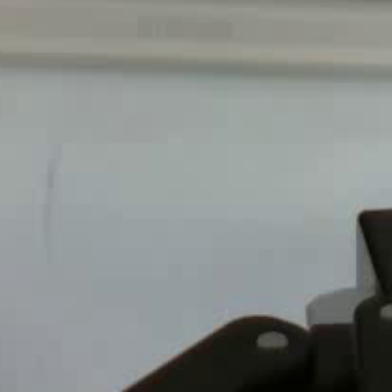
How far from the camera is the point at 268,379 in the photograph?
0.439ft

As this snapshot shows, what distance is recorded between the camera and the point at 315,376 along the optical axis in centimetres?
14.3

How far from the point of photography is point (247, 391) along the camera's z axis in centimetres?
13.2

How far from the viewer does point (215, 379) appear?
0.436ft
